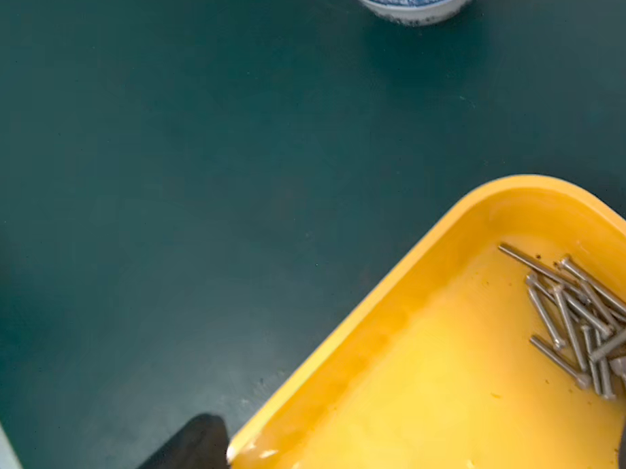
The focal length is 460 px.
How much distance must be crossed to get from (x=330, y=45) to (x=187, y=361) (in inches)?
8.76

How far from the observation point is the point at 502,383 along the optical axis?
0.247m

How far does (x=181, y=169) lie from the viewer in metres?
0.345

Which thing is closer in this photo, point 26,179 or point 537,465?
point 537,465

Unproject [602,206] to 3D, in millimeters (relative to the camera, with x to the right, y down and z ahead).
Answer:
(138, -12, 195)

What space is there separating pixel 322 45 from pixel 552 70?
17.0 cm

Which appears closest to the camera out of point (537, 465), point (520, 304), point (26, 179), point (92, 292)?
point (537, 465)

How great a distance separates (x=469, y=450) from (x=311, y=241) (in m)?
0.145

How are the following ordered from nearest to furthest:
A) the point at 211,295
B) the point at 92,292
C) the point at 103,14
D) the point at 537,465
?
the point at 537,465 → the point at 211,295 → the point at 92,292 → the point at 103,14

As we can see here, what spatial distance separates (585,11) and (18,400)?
441 millimetres

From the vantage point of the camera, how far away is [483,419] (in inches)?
9.66

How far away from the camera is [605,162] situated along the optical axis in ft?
0.850

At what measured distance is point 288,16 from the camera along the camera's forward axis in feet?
1.177

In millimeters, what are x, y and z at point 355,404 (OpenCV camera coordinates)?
(27, 88, 268)

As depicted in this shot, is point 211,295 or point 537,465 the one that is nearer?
point 537,465

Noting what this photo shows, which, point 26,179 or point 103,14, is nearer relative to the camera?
point 26,179

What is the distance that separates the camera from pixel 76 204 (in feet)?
1.181

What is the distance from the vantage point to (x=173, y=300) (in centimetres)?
31.9

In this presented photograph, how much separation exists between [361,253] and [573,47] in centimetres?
20.2

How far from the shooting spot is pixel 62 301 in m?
0.341

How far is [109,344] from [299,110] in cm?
18.3

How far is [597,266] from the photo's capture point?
0.227 metres

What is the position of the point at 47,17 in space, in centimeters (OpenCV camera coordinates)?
(-21.5, -17.2, 42.5)
